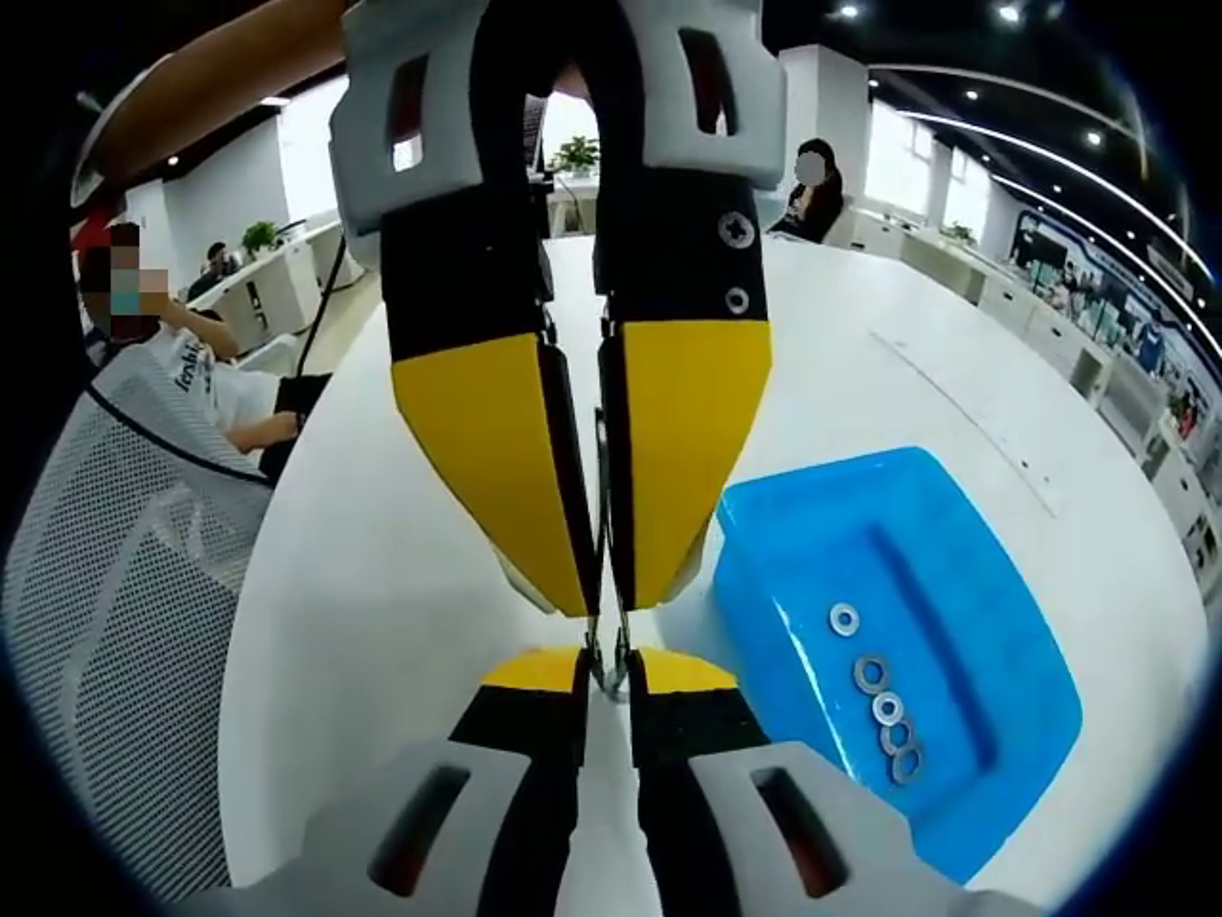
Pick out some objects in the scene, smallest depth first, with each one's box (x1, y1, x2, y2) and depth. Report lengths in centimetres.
- metal washer: [829, 602, 859, 638], 14.9 cm
- green potted plant: [550, 136, 600, 178], 230.0 cm
- white cabinet: [850, 212, 907, 260], 237.9 cm
- white cabinet: [304, 222, 365, 290], 260.4 cm

